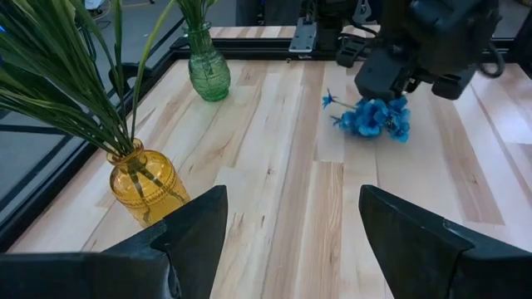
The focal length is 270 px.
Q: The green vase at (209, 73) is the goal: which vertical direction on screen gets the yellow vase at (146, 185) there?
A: up
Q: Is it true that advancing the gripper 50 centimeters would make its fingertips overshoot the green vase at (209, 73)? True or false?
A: true
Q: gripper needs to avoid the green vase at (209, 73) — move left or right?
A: right
